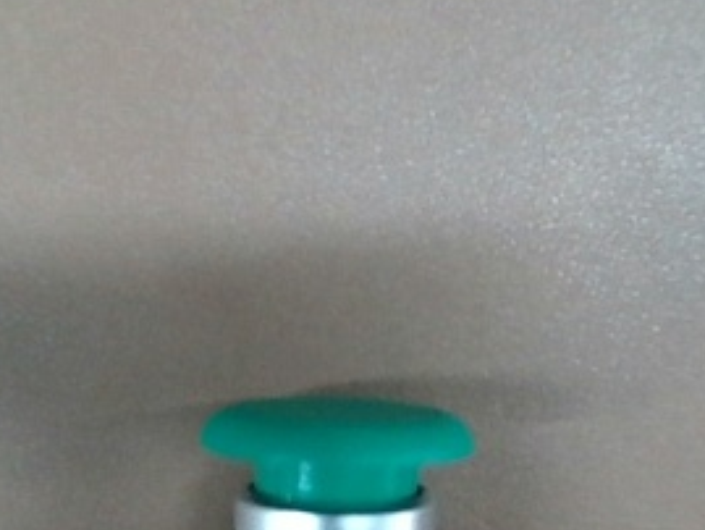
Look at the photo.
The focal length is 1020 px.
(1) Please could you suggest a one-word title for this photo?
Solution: Button
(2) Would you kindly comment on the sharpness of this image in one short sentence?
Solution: The image looks rather soft and slightly blurry.
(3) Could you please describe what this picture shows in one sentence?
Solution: A green, mushroom-shaped push button with a silvery collar sits at the bottom of the view against a plain, brownish-grey speckled surface.
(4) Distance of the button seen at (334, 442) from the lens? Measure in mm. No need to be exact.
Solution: 133 millimetres.
